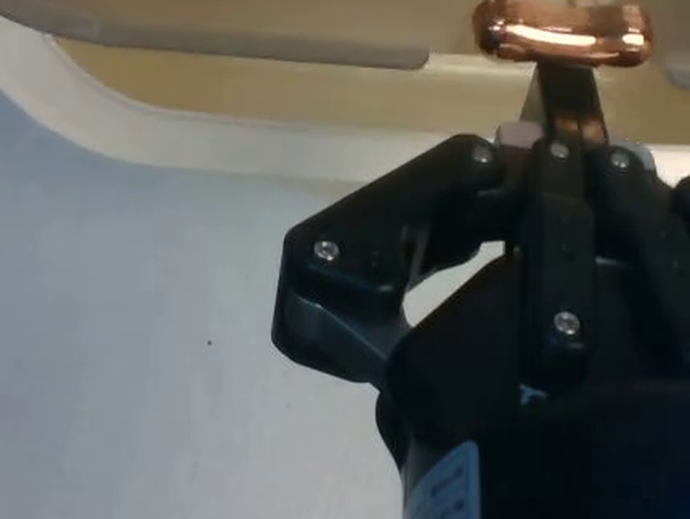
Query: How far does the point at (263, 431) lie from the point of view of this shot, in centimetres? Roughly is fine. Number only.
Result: 53
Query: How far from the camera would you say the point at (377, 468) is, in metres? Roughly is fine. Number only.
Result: 0.55
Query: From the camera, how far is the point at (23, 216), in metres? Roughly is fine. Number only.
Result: 0.49
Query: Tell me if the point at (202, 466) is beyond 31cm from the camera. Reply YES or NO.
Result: YES
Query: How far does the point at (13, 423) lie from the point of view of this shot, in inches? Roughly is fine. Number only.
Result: 21
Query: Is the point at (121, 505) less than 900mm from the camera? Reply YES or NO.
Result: YES
